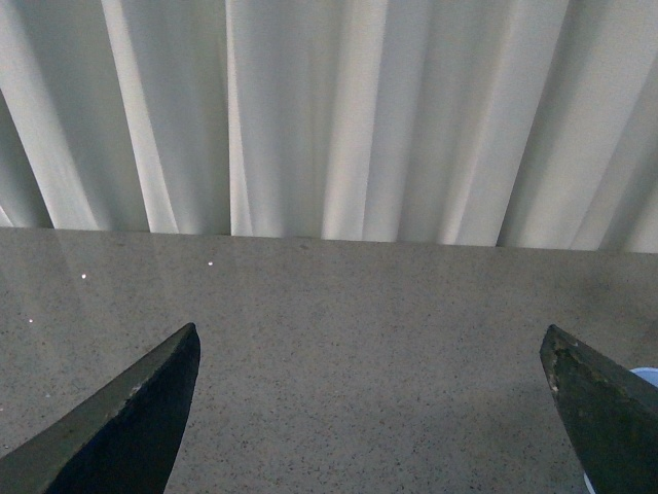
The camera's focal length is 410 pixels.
From where this photo was taken, how far away is the spot at pixel (356,324)? Answer in a sentence. -> It's about 49.7 centimeters away.
How far off is the spot at pixel (118,428) from whoever took this picture? Tell me briefly. -> Roughly 6.7 centimeters.
I'd like the distance from the camera to the spot at pixel (220,444). Tell me briefly. -> Looks like 35.9 centimeters.
Is the gap between the camera and the spot at pixel (365,437) smaller than 92 centimeters? -> yes
